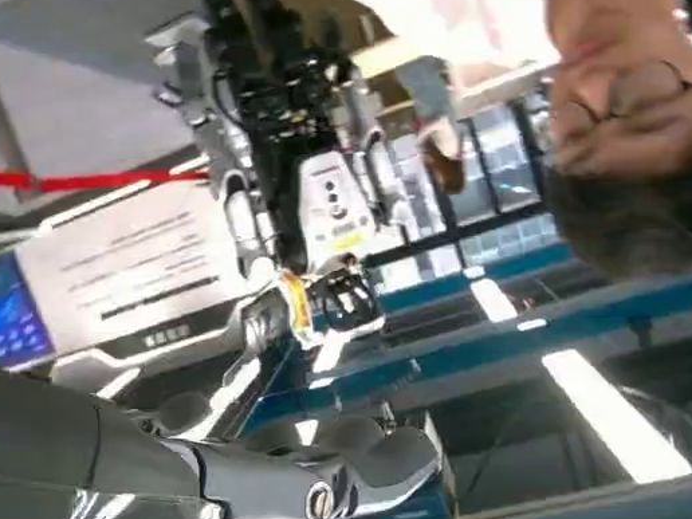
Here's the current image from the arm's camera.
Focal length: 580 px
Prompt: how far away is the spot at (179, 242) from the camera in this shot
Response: ~7.58 m

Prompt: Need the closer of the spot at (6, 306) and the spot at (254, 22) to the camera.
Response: The spot at (254, 22)

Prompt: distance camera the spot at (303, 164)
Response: ~1.93 m

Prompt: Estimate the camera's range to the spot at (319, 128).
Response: ~2.04 m

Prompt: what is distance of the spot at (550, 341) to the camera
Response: ~4.17 m

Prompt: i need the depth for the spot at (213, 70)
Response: ~1.95 m

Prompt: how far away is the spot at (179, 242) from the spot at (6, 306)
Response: ~2.82 m

